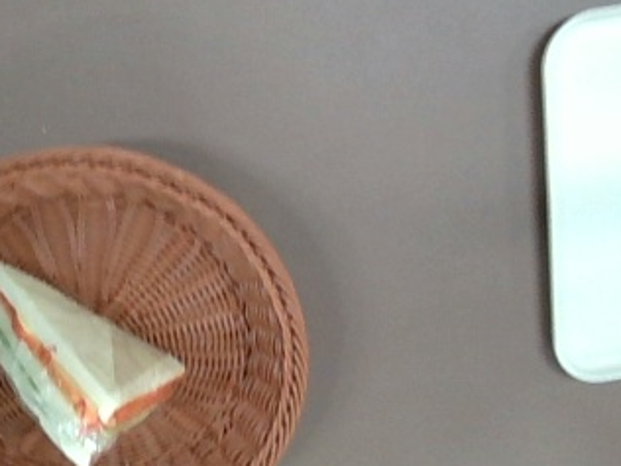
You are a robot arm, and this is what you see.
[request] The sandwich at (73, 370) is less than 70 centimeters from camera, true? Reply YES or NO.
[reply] YES
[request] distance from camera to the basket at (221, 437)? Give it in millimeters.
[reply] Looks like 549 millimeters.
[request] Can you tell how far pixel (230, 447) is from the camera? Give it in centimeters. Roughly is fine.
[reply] 54 centimeters or so.
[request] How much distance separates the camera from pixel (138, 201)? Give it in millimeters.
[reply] Pixel (138, 201) sits about 503 millimeters away.
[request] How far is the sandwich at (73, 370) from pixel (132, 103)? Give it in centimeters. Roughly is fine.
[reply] Straight line: 18 centimeters.
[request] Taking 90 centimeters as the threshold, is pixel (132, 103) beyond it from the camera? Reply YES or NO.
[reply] NO
